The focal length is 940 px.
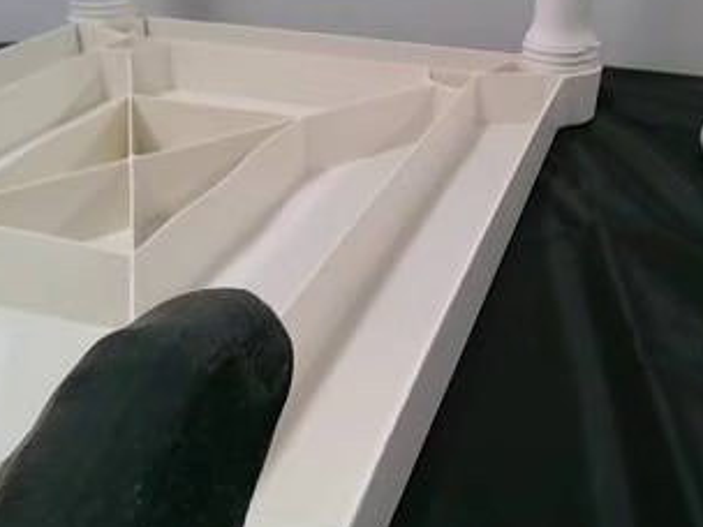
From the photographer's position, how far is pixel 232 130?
48.8 centimetres

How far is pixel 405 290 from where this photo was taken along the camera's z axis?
1.189 ft

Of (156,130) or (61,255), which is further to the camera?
(156,130)

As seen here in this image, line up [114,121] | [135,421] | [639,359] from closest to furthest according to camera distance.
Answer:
1. [135,421]
2. [639,359]
3. [114,121]

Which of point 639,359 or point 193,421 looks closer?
point 193,421

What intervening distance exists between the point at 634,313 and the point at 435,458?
0.118 metres

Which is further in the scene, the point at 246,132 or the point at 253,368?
the point at 246,132

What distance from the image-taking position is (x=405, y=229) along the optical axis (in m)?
0.408

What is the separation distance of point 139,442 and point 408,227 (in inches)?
13.55

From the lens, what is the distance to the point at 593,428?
307 mm

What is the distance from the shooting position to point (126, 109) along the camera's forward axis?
1.672ft

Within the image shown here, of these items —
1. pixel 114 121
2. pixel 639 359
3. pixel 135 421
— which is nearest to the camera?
pixel 135 421

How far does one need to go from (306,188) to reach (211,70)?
6.98 inches

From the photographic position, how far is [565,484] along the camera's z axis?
28.3 centimetres

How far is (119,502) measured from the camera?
0.065m

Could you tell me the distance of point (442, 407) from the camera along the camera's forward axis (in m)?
0.320

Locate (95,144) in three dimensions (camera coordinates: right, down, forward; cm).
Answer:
(-12.7, -6.0, 48.0)

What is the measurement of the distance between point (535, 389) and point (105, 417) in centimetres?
27.4

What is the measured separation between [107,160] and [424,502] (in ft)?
0.923

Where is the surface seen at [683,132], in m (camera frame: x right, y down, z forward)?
(0.206, -0.081, 0.563)

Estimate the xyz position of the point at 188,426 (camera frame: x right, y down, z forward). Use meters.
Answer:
(-0.013, 0.013, 0.075)

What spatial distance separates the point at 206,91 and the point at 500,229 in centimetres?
28.0

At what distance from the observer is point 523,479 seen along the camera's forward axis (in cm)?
28.6
